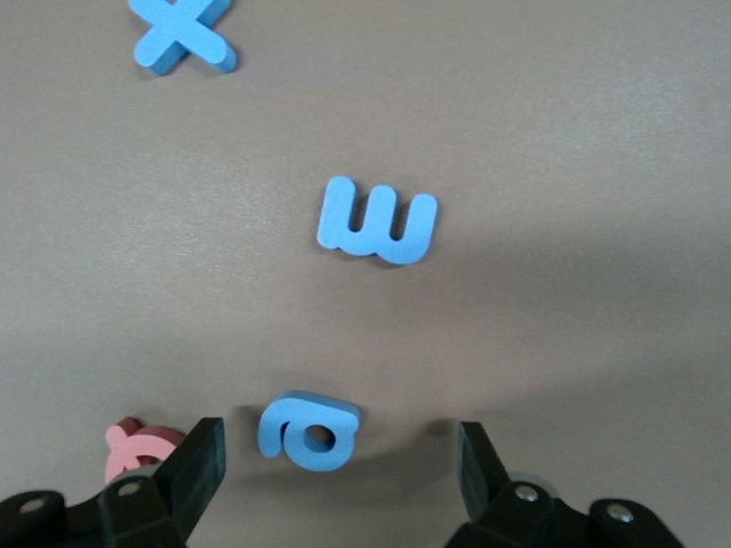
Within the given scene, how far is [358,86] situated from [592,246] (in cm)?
9.7

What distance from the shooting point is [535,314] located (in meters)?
0.153

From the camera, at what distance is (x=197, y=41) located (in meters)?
0.143

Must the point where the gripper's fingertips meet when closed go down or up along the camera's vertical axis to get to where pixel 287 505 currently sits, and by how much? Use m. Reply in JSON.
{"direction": "down", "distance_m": 0.021}

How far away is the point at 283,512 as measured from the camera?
0.533 ft

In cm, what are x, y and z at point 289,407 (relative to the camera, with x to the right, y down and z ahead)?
(-2.7, 4.4, 15.1)

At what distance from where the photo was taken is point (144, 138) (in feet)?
0.506

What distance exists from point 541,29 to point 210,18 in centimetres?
11.1

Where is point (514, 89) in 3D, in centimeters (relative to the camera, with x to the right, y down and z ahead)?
(4.9, -6.3, 14.8)

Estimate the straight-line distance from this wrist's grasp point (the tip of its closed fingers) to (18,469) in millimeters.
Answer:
122

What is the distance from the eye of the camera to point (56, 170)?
0.513 ft

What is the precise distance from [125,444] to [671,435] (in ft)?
0.632

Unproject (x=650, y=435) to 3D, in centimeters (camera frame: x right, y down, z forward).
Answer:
(9.9, 5.5, 15.4)

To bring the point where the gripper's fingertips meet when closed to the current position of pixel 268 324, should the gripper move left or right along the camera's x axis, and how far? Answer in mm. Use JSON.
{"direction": "left", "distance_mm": 25}

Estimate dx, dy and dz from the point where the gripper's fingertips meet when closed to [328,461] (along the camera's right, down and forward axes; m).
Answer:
(-0.004, 0.001, -0.012)

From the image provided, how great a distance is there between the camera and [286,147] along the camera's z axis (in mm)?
152

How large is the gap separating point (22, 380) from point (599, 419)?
210 millimetres

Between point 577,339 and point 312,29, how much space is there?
140mm

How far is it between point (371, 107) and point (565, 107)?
0.214 feet

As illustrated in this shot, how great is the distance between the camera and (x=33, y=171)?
0.157m

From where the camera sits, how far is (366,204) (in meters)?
0.152

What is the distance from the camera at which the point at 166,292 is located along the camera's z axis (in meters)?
0.158
